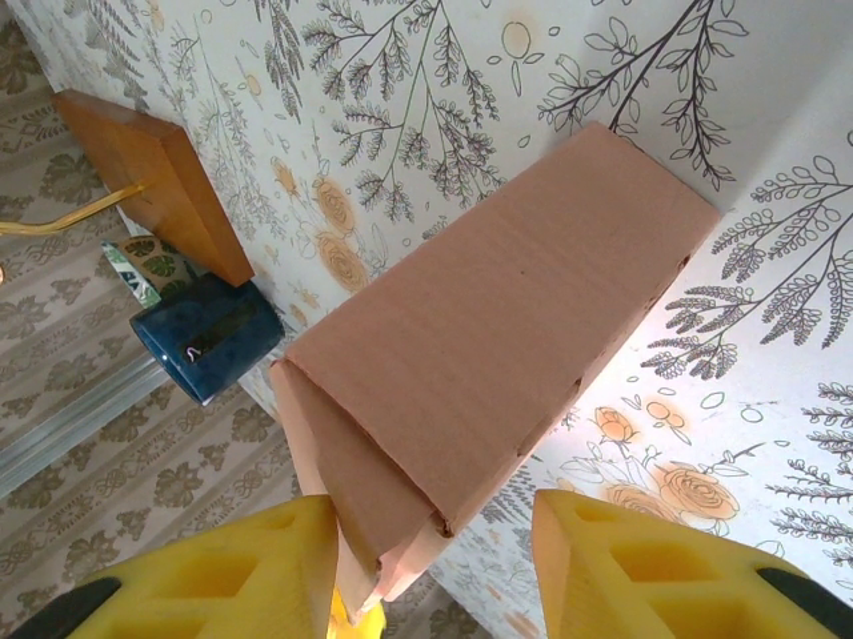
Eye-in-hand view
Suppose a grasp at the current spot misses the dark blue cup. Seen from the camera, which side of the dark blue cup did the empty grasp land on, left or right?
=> right
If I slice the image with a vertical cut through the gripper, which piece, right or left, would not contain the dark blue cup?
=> right
